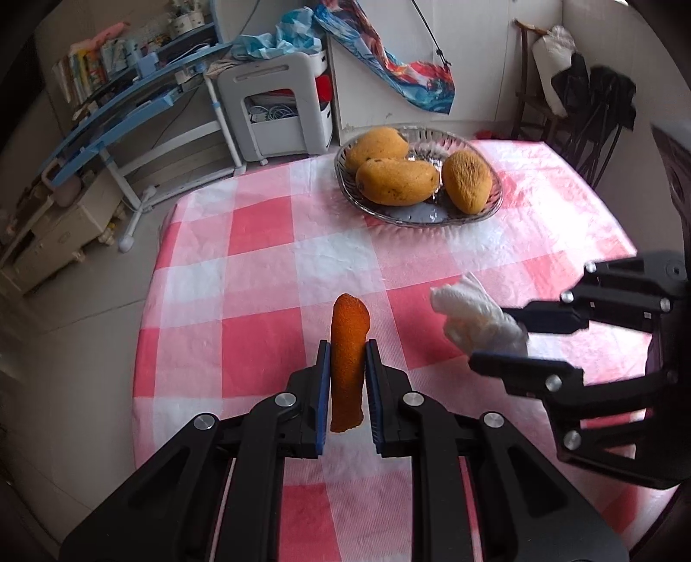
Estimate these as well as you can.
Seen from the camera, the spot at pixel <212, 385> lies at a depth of 0.14m.
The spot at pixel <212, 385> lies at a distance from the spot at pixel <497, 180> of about 0.28m.
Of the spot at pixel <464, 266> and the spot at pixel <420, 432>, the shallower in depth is the spot at pixel <420, 432>.
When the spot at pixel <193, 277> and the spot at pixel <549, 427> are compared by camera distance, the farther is the spot at pixel <193, 277>.
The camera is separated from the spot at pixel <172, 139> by 0.81m.
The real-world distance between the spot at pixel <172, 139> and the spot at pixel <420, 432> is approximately 1.21m.
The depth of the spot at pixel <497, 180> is 0.20m.
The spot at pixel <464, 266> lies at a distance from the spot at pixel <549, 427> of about 0.13m.
